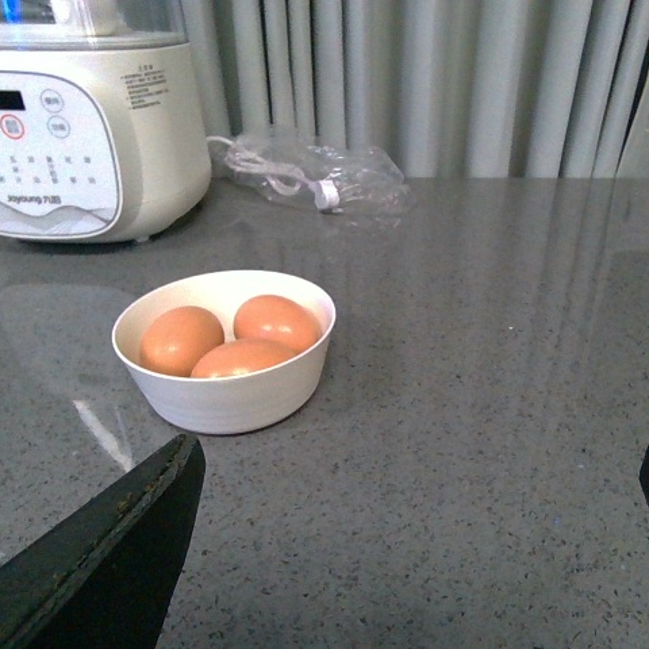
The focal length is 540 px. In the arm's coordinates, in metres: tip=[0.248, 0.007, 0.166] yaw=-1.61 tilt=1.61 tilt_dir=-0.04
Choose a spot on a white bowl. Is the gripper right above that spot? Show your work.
White bowl: at (235, 404)
Going straight down, the gripper lands: below the image
Gap right in the image ≈ -0.074 m
Gap up in the image ≈ 0.132 m
Image right, in the arm's axes = (cos(yaw), sin(yaw)) = (cos(-1.61), sin(-1.61)) = (-0.039, -0.999)
Image up, in the arm's axes = (-sin(yaw), cos(yaw)) = (0.999, -0.039)
Move = gap right · image right + gap up · image up = -0.074 · (-0.039, -0.999) + 0.132 · (0.999, -0.039) = (0.135, 0.069) m
Target = tip + move = (0.248, 0.007) + (0.135, 0.069) = (0.383, 0.076) m
Distance to move = √(0.135² + 0.069²) = 0.152 m
Lined up (within 0.02 m)? 0.152 ≥ 0.02, so no
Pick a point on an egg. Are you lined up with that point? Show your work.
Egg: at (184, 331)
Going straight down, the gripper lands: below the image
Gap right in the image ≈ -0.109 m
Gap up in the image ≈ 0.177 m
Image right, in the arm's axes = (cos(yaw), sin(yaw)) = (cos(-1.61), sin(-1.61)) = (-0.039, -0.999)
Image up, in the arm's axes = (-sin(yaw), cos(yaw)) = (0.999, -0.039)
Move = gap right · image right + gap up · image up = -0.109 · (-0.039, -0.999) + 0.177 · (0.999, -0.039) = (0.181, 0.102) m
Target = tip + move = (0.248, 0.007) + (0.181, 0.102) = (0.429, 0.109) m
Distance to move = √(0.181² + 0.102²) = 0.208 m
Lined up (within 0.02 m)? 0.208 ≥ 0.02, so no
